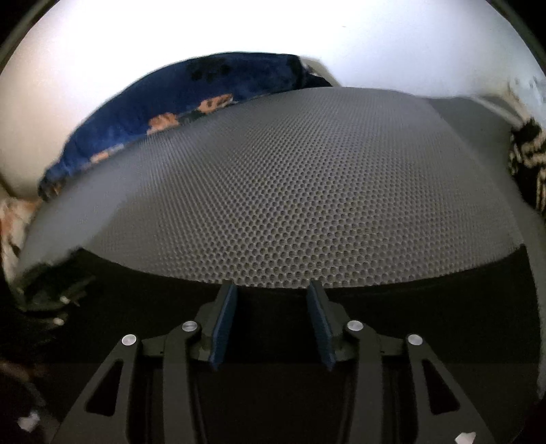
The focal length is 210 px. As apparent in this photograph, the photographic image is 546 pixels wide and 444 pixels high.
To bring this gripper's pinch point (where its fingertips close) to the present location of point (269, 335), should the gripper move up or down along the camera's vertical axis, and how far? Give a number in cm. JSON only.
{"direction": "down", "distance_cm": 2.5}

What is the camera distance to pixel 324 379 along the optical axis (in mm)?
93

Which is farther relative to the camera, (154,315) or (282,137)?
(282,137)

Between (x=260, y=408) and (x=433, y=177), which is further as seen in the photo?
(x=433, y=177)

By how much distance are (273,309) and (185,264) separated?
0.08 m

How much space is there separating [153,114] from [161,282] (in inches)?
11.84

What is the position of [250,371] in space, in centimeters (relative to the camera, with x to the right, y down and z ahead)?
(-1.2, 8.0, 10.2)

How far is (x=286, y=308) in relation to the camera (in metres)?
0.12

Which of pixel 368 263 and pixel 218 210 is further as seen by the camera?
pixel 218 210

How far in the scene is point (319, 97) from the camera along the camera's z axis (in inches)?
11.01

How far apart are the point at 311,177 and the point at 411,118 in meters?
0.21

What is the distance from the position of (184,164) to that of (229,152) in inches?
2.39

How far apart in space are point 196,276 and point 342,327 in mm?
115

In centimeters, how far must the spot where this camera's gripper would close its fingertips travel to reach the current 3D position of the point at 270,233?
4.8

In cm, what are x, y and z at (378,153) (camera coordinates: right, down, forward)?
(11.5, -8.4, 19.3)

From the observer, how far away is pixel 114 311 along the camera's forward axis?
135 millimetres

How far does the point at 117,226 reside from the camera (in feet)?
0.68

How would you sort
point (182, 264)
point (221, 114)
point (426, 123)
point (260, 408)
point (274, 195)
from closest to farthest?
1. point (260, 408)
2. point (182, 264)
3. point (274, 195)
4. point (426, 123)
5. point (221, 114)

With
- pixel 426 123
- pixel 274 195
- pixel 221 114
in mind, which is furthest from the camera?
pixel 221 114

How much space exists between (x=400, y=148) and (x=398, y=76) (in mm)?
278

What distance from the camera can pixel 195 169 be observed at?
0.750 ft

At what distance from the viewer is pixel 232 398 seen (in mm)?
90

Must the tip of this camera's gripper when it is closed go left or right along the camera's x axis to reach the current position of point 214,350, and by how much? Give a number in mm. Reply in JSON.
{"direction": "left", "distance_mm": 22}

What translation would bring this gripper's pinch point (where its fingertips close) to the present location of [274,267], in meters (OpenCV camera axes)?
(0.001, -0.012, 0.016)

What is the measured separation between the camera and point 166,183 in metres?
0.23

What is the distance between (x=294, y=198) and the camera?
0.578 ft

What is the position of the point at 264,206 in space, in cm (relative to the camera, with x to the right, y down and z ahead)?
(-0.6, -2.2, 17.8)
